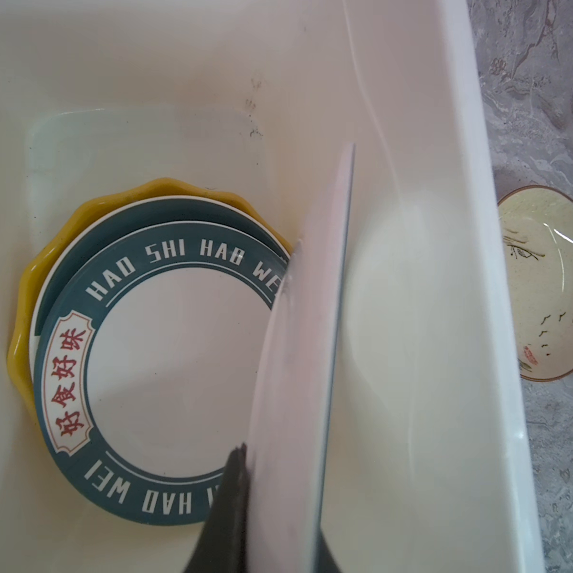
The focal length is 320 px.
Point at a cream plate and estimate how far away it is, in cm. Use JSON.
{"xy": [554, 251], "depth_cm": 35.1}
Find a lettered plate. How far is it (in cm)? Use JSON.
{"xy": [156, 321], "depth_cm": 20.6}
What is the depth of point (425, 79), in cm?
12.1
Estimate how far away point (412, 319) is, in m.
0.145
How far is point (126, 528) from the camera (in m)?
0.212
